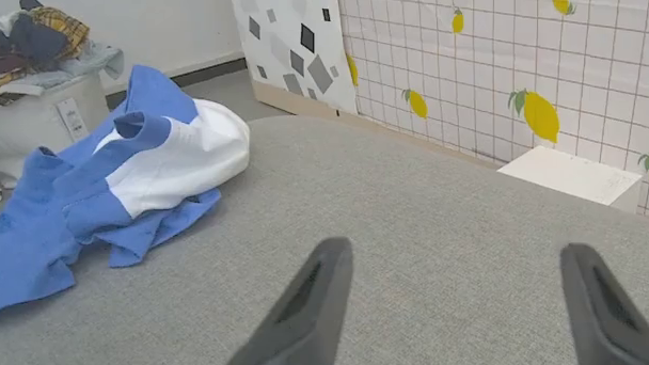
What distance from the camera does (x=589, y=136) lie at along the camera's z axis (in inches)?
36.05

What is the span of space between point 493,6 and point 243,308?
842 millimetres

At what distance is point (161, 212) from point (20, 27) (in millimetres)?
1241

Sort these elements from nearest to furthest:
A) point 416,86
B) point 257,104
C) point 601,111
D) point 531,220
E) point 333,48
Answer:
1. point 531,220
2. point 601,111
3. point 416,86
4. point 333,48
5. point 257,104

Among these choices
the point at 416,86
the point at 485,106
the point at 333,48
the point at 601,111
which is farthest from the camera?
the point at 333,48

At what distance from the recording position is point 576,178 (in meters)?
0.881

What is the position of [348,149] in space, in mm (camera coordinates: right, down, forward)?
(28, -35, 584)

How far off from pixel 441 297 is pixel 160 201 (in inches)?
9.39

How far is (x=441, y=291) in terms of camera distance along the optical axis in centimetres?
33.4

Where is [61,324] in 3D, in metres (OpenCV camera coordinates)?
(-0.174, 0.097, 0.389)

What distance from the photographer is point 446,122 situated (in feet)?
3.971

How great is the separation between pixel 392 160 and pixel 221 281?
22.4 cm

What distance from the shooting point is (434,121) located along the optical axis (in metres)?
1.244

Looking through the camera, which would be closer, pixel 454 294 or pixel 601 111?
pixel 454 294

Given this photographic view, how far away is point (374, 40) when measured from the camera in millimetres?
1306

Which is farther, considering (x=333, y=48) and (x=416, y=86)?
(x=333, y=48)

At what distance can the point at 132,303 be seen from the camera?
0.391 m

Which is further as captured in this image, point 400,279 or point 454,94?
point 454,94

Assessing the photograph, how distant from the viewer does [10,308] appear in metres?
0.422

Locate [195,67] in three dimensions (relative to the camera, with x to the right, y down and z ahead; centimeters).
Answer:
(-48.6, -44.6, 222.0)

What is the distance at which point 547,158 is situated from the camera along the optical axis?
97.0 cm

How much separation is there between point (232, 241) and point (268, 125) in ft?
0.949

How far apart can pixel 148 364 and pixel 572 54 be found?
844 millimetres
